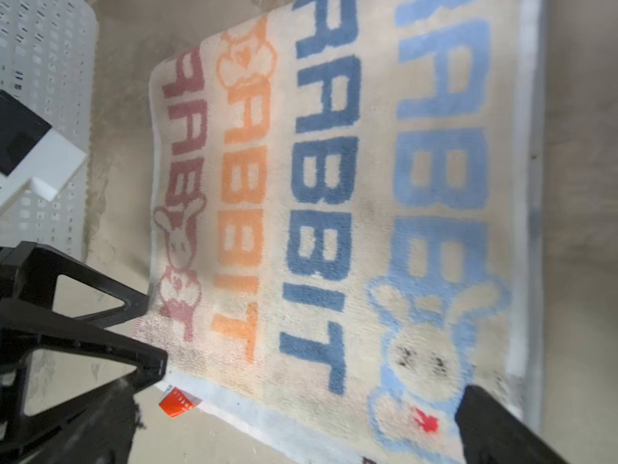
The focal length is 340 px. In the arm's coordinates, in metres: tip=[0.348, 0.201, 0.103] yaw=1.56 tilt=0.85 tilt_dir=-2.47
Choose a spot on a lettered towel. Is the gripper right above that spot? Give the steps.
Lettered towel: pixel (347, 267)
Spot straight below the gripper: (394, 353)
Gap right in the picture ≈ -0.021 m
Gap up in the picture ≈ 0.039 m
Picture right, in the arm's axes = (cos(yaw), sin(yaw)) = (cos(1.56), sin(1.56)) = (0.011, 1.000)
Picture up, in the arm's axes = (-sin(yaw), cos(yaw)) = (-1.000, 0.011)
Move = gap right × picture right + gap up × picture up = -0.021 × (0.011, 1.000) + 0.039 × (-1.000, 0.011) = (-0.039, -0.021) m
Target = tip + move = (0.348, 0.201) + (-0.039, -0.021) = (0.309, 0.180) m
Length of the move = √((-0.039)² + (-0.021)²) = 0.044 m
Lined up (within 0.02 m)? 0.044 ≥ 0.02, so no
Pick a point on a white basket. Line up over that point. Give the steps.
White basket: pixel (13, 35)
Spot straight below the gripper: (394, 353)
Gap right in the picture ≈ -0.301 m
Gap up in the picture ≈ 0.233 m
Picture right, in the arm's axes = (cos(yaw), sin(yaw)) = (cos(1.56), sin(1.56)) = (0.011, 1.000)
Picture up, in the arm's axes = (-sin(yaw), cos(yaw)) = (-1.000, 0.011)
Move = gap right × picture right + gap up × picture up = -0.301 × (0.011, 1.000) + 0.233 × (-1.000, 0.011) = (-0.236, -0.298) m
Target = tip + move = (0.348, 0.201) + (-0.236, -0.298) = (0.112, -0.097) m
Length of the move = √((-0.236)² + (-0.298)²) = 0.380 m
Lined up before moving (within 0.02 m)? 0.380 ≥ 0.02, so no
